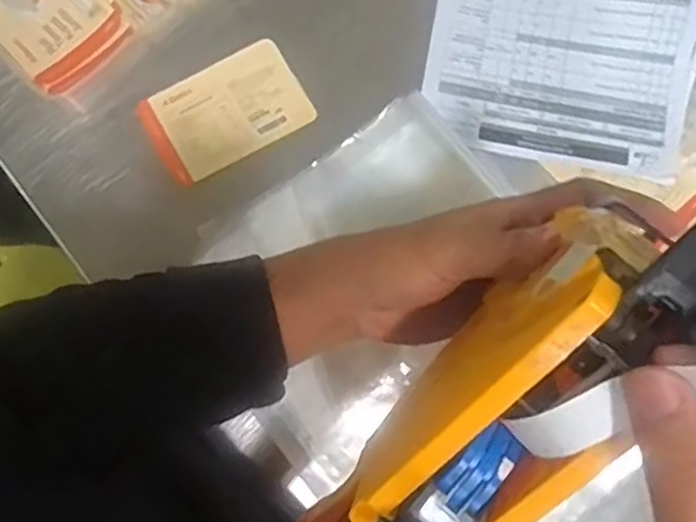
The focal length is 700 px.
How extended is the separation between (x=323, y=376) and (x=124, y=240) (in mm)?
192

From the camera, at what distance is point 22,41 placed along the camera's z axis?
1.758 ft

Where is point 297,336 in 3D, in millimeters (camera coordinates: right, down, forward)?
(-27, 39, 362)

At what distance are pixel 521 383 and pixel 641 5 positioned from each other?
0.478 meters

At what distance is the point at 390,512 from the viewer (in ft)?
0.859

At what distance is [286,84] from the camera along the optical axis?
23.00 inches

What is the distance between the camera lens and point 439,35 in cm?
60.3

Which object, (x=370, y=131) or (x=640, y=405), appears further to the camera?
(x=370, y=131)

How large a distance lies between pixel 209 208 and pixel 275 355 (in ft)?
0.742

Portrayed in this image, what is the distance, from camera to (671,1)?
59.2 centimetres

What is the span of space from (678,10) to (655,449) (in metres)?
0.493

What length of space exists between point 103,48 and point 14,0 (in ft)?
0.265

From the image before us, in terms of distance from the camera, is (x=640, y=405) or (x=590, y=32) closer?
(x=640, y=405)

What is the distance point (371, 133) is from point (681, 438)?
0.396 m

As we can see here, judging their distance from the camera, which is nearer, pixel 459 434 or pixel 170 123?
pixel 459 434

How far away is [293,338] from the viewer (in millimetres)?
361

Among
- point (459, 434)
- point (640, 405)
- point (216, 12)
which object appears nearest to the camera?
point (640, 405)

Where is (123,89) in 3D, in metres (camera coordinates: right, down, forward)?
(-0.186, -0.142, 0.564)

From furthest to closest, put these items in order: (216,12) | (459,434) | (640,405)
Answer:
(216,12) > (459,434) > (640,405)

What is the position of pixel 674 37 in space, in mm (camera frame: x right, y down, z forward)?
(262, -181, 594)

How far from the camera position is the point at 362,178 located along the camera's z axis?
1.820ft

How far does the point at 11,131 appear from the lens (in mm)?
559

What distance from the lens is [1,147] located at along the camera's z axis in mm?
557
